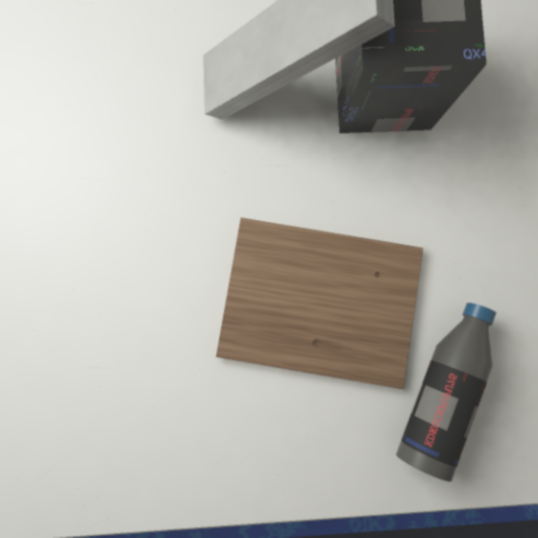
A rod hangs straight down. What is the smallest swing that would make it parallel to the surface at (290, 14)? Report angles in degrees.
42
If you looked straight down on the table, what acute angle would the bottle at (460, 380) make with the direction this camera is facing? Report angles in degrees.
24
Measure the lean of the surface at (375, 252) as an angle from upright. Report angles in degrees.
90
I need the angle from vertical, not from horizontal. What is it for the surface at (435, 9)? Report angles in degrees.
90
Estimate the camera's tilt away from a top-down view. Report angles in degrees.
6
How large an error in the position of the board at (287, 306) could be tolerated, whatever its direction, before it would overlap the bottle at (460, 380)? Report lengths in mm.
15
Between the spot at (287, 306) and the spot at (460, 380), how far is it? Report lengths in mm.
184
